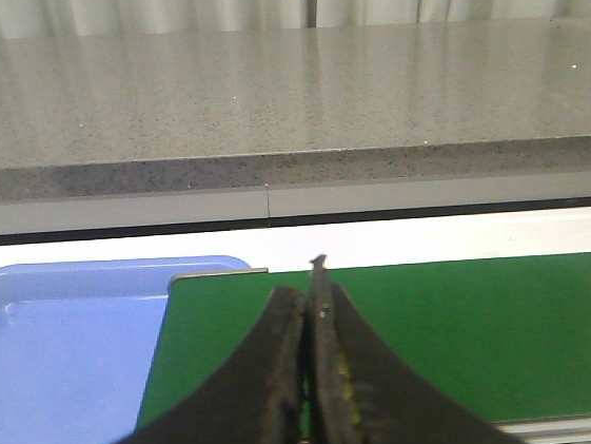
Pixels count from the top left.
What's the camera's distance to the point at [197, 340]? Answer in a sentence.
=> The camera is 0.362m from the point at [197, 340].
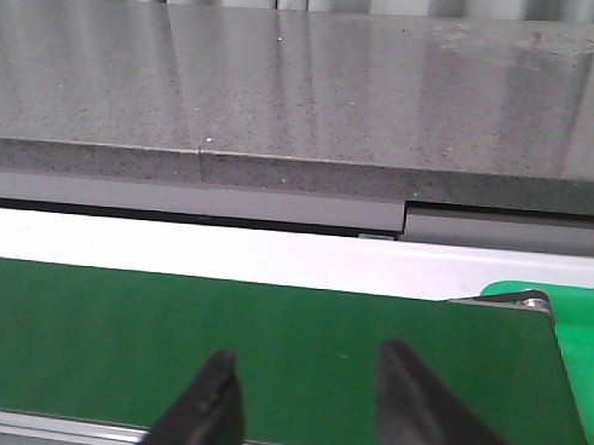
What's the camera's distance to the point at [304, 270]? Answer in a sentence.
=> The camera is 0.608m from the point at [304, 270].
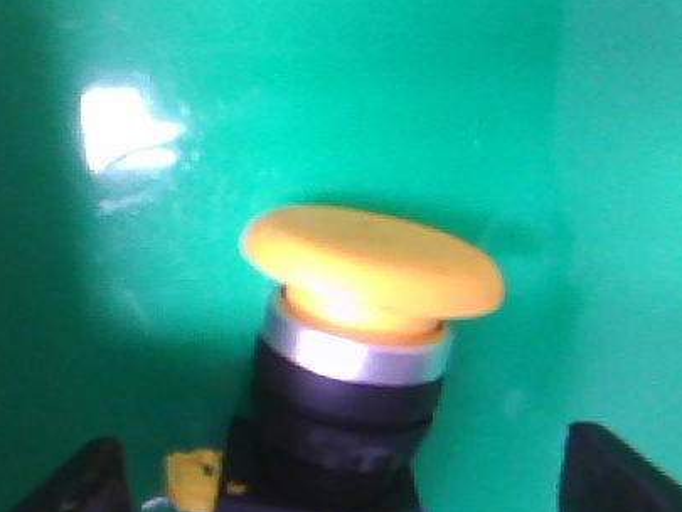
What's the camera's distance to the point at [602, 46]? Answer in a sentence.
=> The camera is 0.136m from the point at [602, 46].
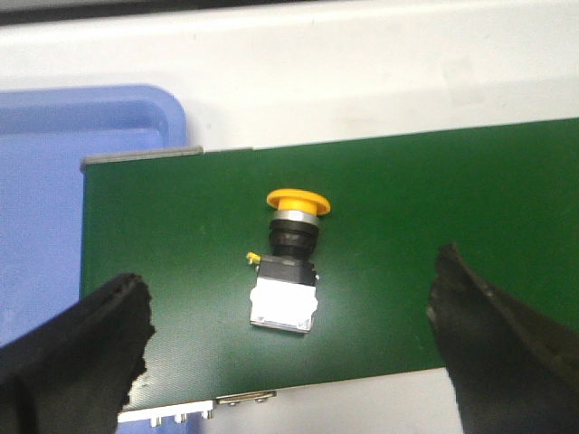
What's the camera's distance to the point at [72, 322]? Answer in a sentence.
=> The camera is 0.082m from the point at [72, 322].
